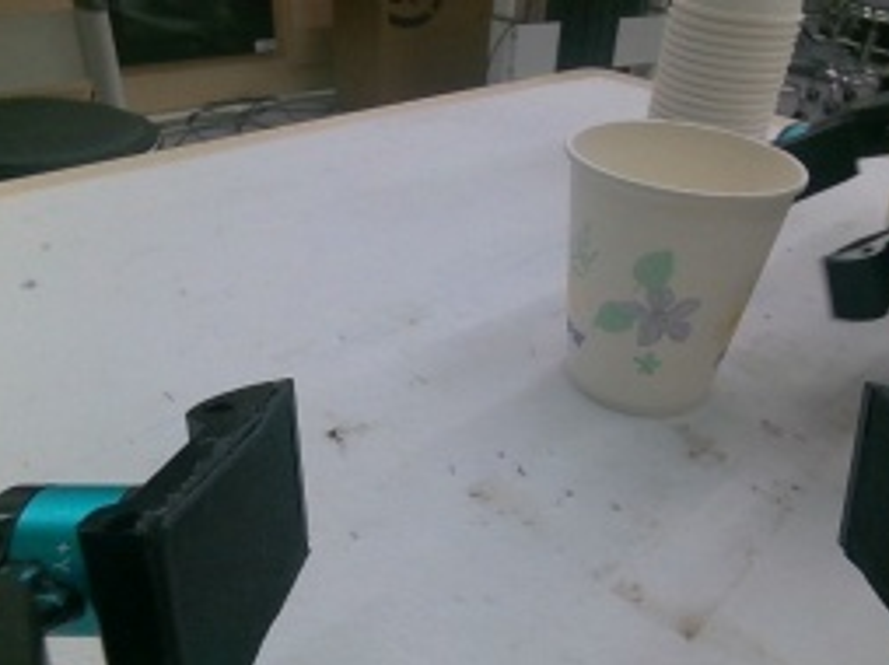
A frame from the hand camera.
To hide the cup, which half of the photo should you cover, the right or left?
right
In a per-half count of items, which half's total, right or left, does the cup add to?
right
